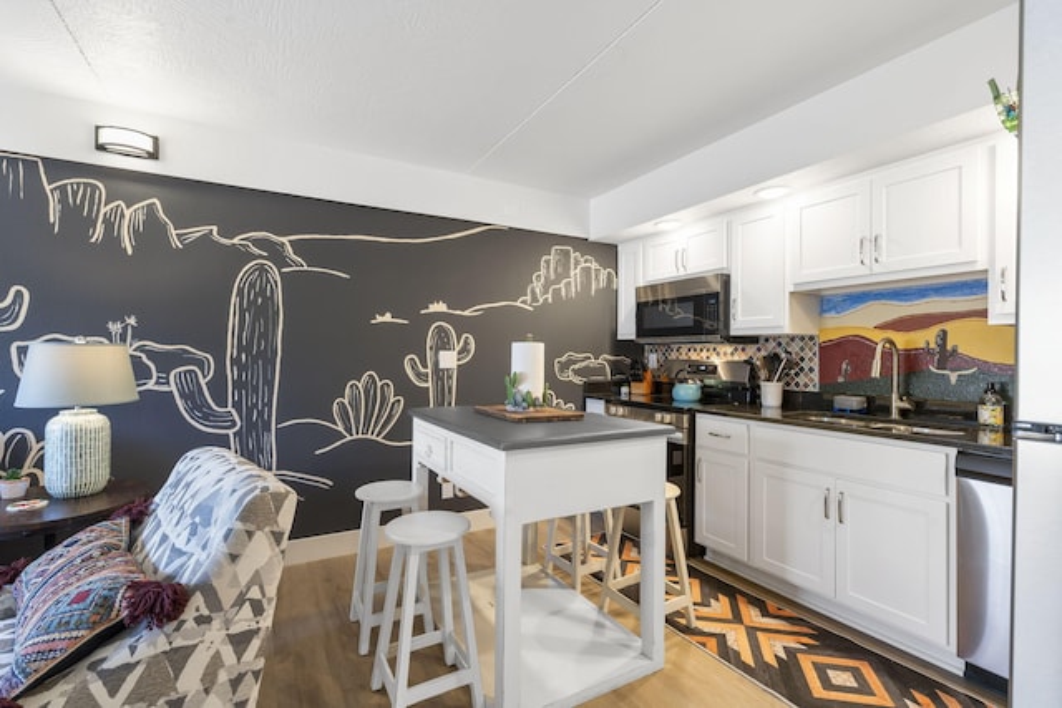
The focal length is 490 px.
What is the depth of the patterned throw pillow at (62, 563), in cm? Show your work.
Edges: (13, 587), (131, 532)
Actual size ~ 39.3 cm
Apparent size = sqrt((131 - 13)**2 + (587 - 532)**2) = 130 px
Distance from the camera = focal length * actual size / apparent size = 490 * 39.3 / 130 = 148.1 cm
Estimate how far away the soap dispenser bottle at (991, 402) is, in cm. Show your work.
Edges: (991, 382), (989, 427)
Actual size ~ 20.2 cm
Apparent size = sqrt((991 - 989)**2 + (427 - 382)**2) = 45 px
Distance from the camera = focal length * actual size / apparent size = 490 * 20.2 / 45 = 220.0 cm
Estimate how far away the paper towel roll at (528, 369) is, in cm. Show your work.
Edges: (533, 340), (533, 397)
Actual size ~ 25.9 cm
Apparent size = 397 - 340 = 57 px
Distance from the camera = focal length * actual size / apparent size = 490 * 25.9 / 57 = 222.6 cm
